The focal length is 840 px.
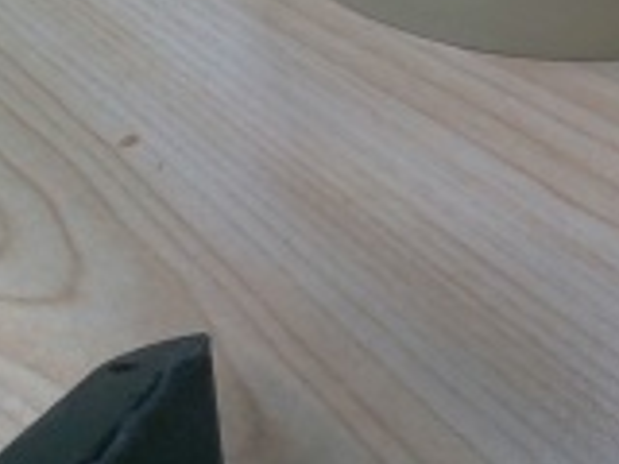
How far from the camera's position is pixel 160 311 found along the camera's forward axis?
0.12 m

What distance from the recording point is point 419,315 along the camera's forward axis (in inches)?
4.46

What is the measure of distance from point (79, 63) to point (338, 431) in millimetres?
80

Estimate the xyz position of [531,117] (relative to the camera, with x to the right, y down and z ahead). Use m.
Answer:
(0.035, -0.018, 0.130)

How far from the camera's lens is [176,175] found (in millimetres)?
134

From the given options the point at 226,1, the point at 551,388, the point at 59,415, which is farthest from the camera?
the point at 226,1

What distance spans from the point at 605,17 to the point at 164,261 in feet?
0.25

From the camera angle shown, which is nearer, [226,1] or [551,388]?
[551,388]

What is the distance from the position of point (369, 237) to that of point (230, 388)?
29 millimetres

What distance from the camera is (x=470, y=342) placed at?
0.360ft

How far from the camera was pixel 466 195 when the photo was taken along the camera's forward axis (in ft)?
0.41

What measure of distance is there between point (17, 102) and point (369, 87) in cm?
5.6

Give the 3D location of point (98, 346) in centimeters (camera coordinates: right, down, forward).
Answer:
(-2.7, 1.5, 11.9)

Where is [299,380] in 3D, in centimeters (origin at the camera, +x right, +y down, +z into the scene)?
(-0.1, 1.9, 11.1)

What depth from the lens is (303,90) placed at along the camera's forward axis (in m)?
0.14

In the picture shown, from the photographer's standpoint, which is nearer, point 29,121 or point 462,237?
point 462,237

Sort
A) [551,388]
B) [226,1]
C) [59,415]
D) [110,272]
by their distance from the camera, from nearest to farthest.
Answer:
[59,415]
[551,388]
[110,272]
[226,1]

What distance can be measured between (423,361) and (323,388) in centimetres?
1.3

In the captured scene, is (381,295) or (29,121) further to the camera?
(29,121)

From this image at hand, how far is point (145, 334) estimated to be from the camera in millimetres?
119

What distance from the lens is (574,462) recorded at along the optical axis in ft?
0.32

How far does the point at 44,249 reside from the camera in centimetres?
13.0
